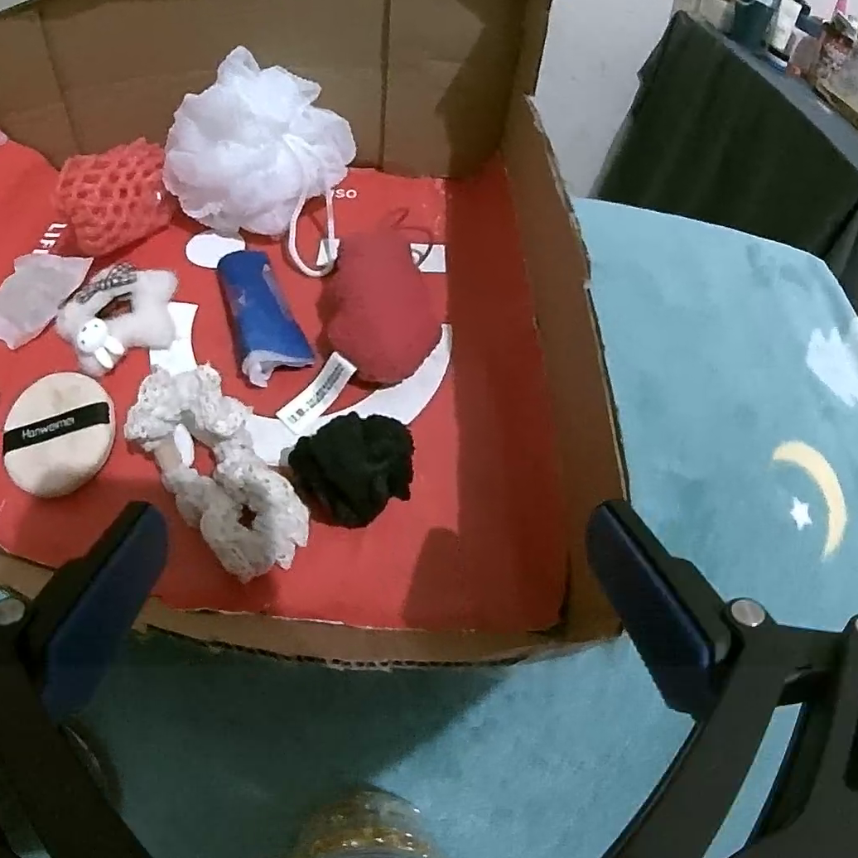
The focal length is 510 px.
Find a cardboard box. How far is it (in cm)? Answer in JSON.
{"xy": [426, 48], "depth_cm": 23.1}
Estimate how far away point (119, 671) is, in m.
0.14
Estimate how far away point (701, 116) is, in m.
0.72
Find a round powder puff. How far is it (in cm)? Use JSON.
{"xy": [59, 429], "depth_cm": 17.3}
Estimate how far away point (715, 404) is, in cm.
21.3
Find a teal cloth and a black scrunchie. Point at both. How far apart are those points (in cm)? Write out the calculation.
Teal cloth: pixel (532, 762), depth ≈ 12.5 cm
Black scrunchie: pixel (354, 463), depth ≈ 15.2 cm
Offset across the image ≈ 11.9 cm
Depth offset = 15.2 - 12.5 = 2.7 cm
Distance = sqrt(offset across the image^2 + depth offset^2) = sqrt(11.9^2 + 2.7^2) = 12.2 cm
